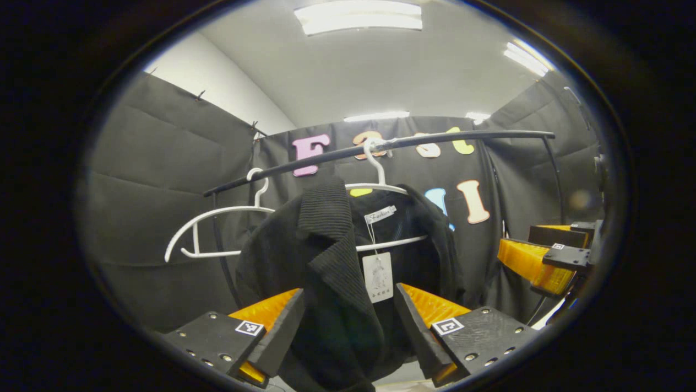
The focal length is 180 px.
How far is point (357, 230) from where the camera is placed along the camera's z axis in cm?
28.1

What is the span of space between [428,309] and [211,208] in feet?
3.582

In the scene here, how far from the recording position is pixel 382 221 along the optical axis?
0.976 ft

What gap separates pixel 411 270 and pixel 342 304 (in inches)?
7.00

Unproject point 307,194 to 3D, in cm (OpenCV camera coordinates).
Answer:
(-4.7, -0.2, 20.0)

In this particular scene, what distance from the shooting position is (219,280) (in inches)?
26.53

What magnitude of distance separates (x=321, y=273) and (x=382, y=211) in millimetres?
182

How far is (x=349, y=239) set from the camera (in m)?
0.172

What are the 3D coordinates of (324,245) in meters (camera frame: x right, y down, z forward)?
(-0.024, 0.057, 0.174)

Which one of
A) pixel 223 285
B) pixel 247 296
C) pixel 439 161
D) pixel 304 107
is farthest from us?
pixel 304 107

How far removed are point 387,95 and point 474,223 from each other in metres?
2.357

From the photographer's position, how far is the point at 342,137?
3.975 feet

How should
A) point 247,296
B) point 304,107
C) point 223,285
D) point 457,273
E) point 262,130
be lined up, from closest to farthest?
1. point 247,296
2. point 457,273
3. point 223,285
4. point 262,130
5. point 304,107

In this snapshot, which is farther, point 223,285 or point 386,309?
point 223,285

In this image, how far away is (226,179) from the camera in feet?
3.062

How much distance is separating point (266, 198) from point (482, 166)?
4.723 feet

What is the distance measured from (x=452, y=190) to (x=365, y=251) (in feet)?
2.891

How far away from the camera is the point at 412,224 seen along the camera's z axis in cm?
30.1

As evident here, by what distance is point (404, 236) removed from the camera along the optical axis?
0.295m

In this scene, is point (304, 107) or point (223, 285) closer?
point (223, 285)

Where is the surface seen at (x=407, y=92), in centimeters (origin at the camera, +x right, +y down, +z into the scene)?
(86.8, -173.1, 206.8)

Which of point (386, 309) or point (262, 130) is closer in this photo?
point (386, 309)

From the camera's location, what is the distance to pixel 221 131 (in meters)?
0.903
